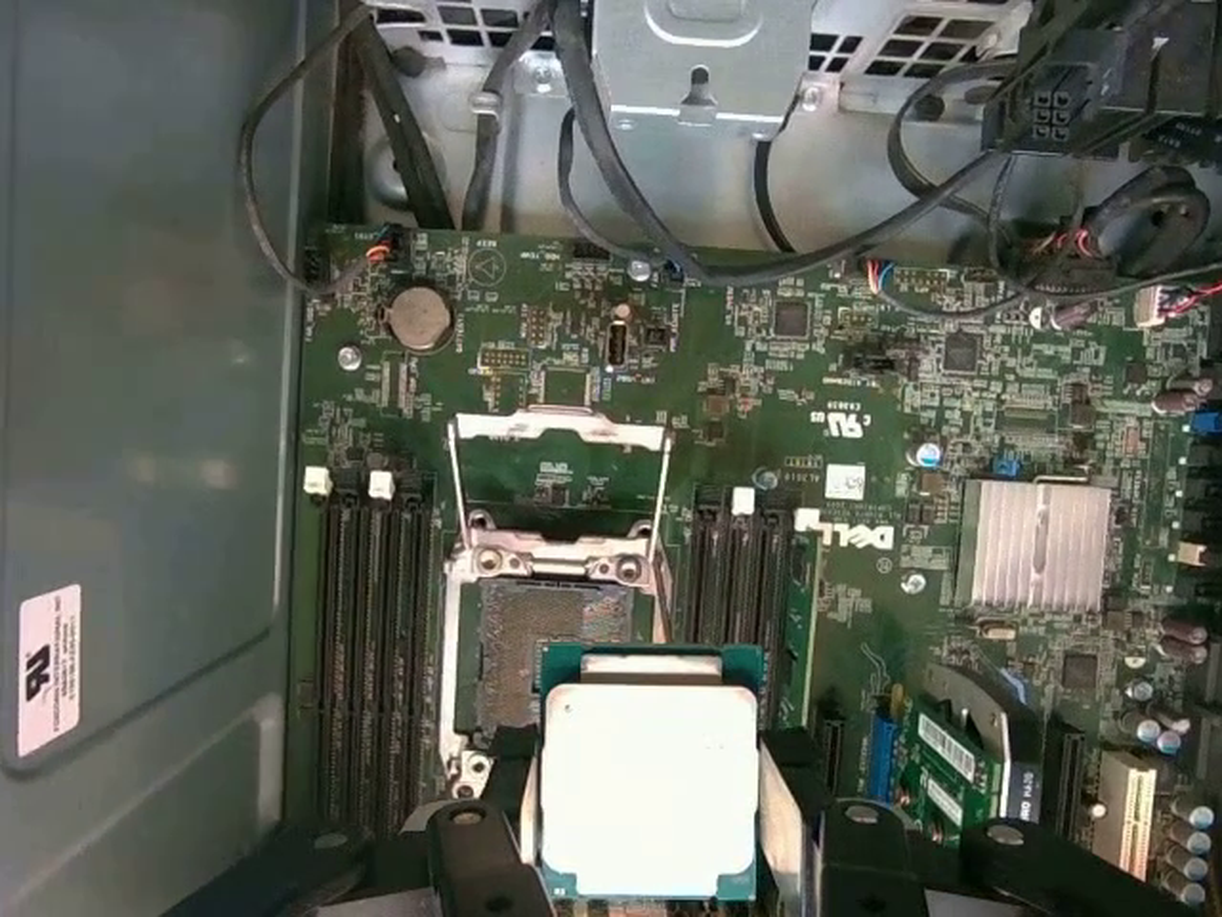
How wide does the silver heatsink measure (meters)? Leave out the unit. 0.047
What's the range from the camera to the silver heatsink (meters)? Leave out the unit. 0.249
